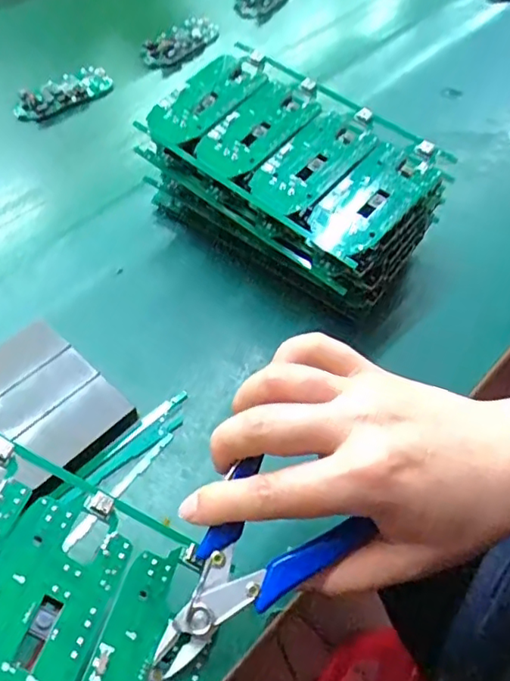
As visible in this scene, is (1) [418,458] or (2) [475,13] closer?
(1) [418,458]

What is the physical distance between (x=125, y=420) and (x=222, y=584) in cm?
14.3

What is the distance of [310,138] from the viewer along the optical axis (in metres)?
0.383

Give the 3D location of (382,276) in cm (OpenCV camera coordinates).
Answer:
(8.4, -4.2, 38.2)

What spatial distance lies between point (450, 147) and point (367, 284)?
0.745 ft

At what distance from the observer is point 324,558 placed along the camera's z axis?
233 mm

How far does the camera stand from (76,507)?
9.47 inches

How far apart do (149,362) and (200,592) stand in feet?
0.580

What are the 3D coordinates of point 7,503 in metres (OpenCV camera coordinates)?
(-0.098, 0.065, 0.225)

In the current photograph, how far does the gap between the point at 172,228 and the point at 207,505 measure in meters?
0.262

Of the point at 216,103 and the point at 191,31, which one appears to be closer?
the point at 216,103

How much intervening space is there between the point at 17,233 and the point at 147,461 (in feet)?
0.735

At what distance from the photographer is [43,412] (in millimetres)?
341

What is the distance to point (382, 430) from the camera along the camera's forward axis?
0.722ft

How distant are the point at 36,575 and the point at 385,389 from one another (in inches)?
6.20

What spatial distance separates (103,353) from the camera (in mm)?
369

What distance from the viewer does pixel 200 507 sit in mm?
234

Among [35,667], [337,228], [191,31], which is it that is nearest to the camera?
[35,667]

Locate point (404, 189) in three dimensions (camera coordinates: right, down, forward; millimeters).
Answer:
(94, -94, 364)

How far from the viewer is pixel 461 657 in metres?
0.367

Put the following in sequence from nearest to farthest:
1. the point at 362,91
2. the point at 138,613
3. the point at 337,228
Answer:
the point at 138,613, the point at 337,228, the point at 362,91

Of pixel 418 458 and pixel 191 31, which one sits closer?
pixel 418 458

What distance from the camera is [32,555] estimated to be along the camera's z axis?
0.218 metres
